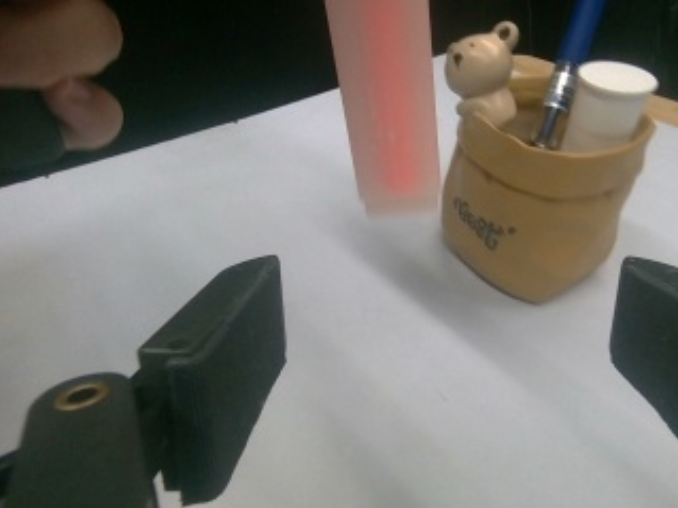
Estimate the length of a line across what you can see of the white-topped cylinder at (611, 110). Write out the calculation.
True size ≈ 2.5 cm
Edge pixels: (572, 101), (640, 117)
Size in pixels = √((640 - 572)² + (117 - 101)²) = 70 px
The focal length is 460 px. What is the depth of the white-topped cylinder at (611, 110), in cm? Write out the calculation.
Distance = focal length × true size / size in pixels = 460 × 2.5 / 70 = 16.4 cm
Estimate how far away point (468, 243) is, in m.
0.217
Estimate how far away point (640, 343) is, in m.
0.087
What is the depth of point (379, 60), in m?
0.117
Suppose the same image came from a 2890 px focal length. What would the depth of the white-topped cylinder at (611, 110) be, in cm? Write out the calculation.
Distance = focal length × true size / size in pixels = 2890 × 2.5 / 70 = 103.2 cm
